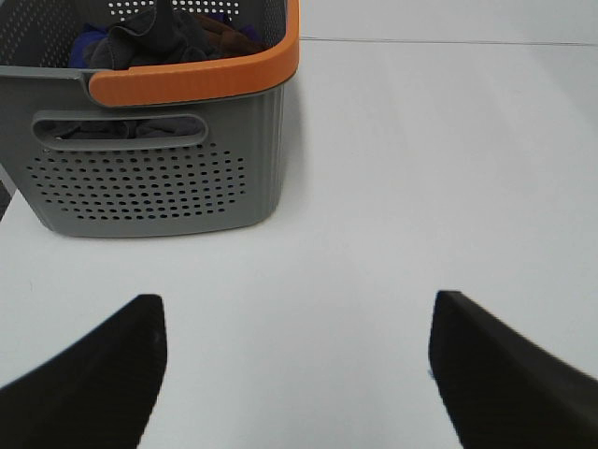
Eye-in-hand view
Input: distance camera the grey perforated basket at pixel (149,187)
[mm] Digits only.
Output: 385
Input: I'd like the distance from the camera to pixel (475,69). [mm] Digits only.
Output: 671
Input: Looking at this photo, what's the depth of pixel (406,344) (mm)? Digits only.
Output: 386
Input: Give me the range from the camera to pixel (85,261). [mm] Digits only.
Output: 429
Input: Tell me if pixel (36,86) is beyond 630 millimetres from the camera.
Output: No.
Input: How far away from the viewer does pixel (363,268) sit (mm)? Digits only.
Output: 434
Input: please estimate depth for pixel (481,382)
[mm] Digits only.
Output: 94
